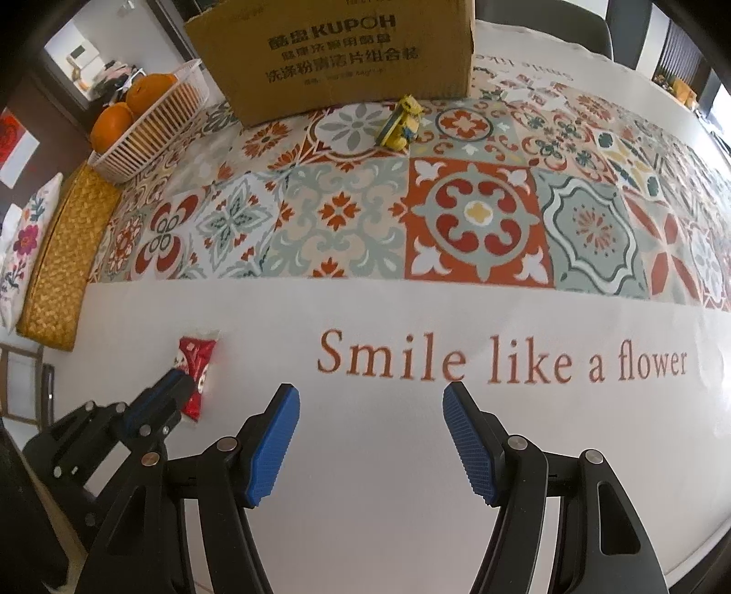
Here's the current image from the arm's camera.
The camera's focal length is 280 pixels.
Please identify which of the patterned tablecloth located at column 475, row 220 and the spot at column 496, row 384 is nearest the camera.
spot at column 496, row 384
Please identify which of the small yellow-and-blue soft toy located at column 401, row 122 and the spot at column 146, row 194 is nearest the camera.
small yellow-and-blue soft toy located at column 401, row 122
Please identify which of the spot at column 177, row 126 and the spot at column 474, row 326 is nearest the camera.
spot at column 474, row 326
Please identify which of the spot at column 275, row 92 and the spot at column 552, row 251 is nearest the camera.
spot at column 552, row 251
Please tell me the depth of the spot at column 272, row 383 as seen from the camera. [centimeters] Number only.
15.6
